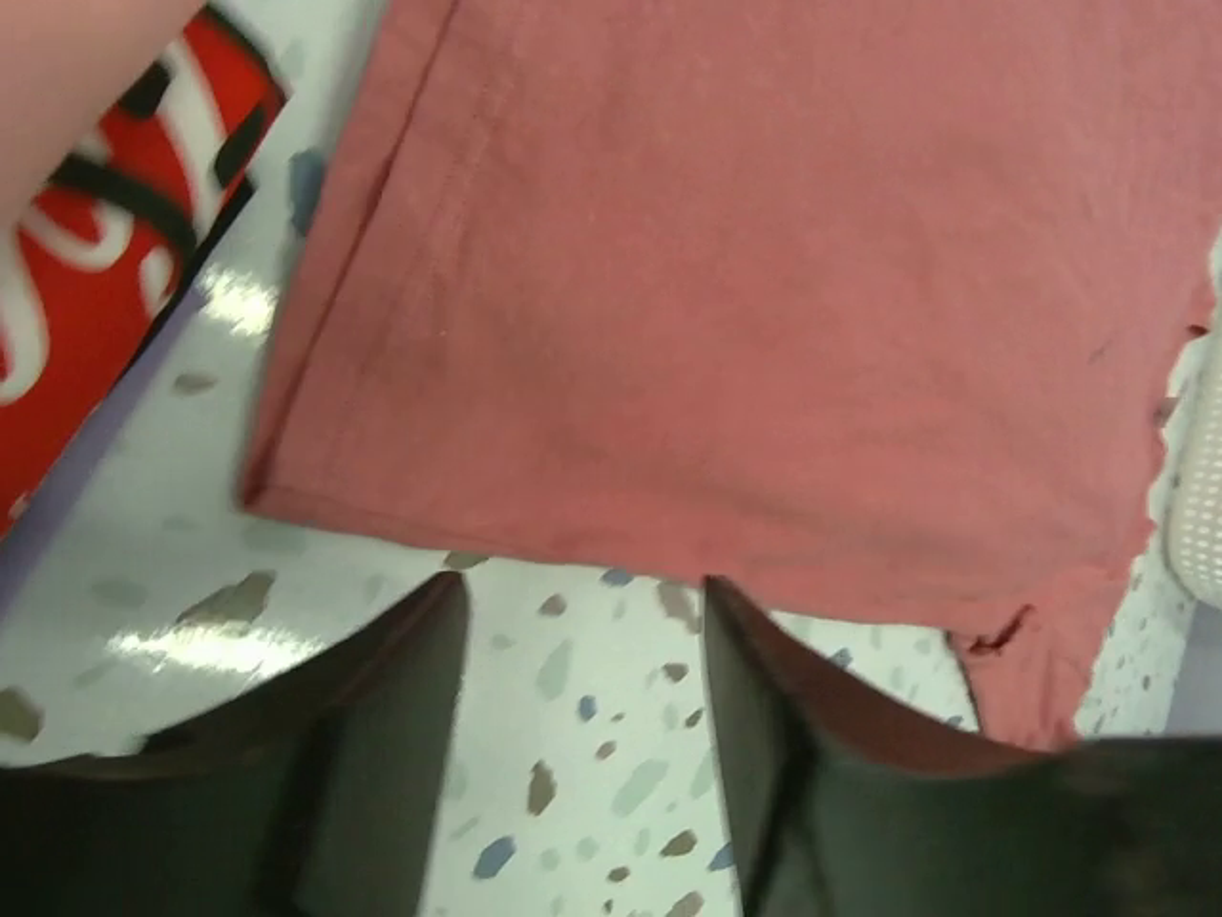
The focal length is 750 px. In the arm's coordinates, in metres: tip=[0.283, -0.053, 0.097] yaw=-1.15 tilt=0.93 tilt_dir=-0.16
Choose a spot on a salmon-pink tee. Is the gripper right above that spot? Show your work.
Salmon-pink tee: pixel (804, 300)
Going straight down, the gripper lands at: (415, 523)
Gap right in the image ≈ 0.165 m
Gap up in the image ≈ 0.076 m
Image right, in the arm's axes = (cos(yaw), sin(yaw)) = (cos(-1.15), sin(-1.15)) = (0.408, -0.913)
Image up, in the arm's axes = (-sin(yaw), cos(yaw)) = (0.913, 0.408)
Move = gap right · image right + gap up · image up = 0.165 · (0.408, -0.913) + 0.076 · (0.913, 0.408) = (0.137, -0.120) m
Goal = tip + move = (0.283, -0.053) + (0.137, -0.120) = (0.420, -0.173) m
Length of the move = √(0.137² + (-0.120)²) = 0.182 m
Lined up (within 0.02 m)? 0.182 ≥ 0.02, so no
